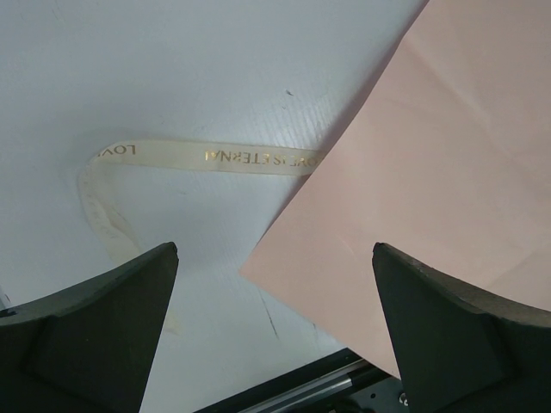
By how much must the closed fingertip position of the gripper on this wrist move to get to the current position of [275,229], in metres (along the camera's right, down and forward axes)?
(0.000, -0.001, 0.164)

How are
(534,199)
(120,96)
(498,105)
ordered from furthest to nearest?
(534,199) > (498,105) > (120,96)

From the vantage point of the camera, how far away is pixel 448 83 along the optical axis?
31.7cm

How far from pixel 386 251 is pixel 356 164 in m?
0.187

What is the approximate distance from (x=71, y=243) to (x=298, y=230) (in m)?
0.196

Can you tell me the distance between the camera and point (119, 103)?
0.268 metres

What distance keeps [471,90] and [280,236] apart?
0.762 ft

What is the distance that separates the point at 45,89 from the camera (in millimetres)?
256

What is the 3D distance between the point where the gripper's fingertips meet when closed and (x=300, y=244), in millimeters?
174

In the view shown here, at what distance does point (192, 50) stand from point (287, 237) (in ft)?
0.589

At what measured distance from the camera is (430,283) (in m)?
0.095

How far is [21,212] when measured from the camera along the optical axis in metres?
0.271

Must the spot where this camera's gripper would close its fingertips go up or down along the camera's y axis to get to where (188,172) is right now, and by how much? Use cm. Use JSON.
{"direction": "up", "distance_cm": 5.1}

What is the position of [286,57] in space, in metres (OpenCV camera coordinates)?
(0.008, -0.131, 0.285)

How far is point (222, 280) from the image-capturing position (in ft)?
1.039

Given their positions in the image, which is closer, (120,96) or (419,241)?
(120,96)

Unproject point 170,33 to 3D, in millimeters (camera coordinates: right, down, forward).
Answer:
(-84, -140, 264)

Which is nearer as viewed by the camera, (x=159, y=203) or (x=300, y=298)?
(x=159, y=203)

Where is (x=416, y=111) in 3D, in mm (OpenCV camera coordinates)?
(130, -94, 314)

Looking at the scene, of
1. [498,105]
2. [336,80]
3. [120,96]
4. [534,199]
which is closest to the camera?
[120,96]

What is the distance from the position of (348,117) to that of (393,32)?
84mm

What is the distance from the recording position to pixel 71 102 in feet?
0.858

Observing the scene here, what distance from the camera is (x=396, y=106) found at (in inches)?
12.09

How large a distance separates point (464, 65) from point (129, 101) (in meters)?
0.304

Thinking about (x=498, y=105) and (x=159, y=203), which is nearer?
(x=159, y=203)

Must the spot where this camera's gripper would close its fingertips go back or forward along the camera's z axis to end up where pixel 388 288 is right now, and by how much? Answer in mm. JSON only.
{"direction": "back", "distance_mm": 22}

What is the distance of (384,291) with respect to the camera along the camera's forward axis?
13.4cm
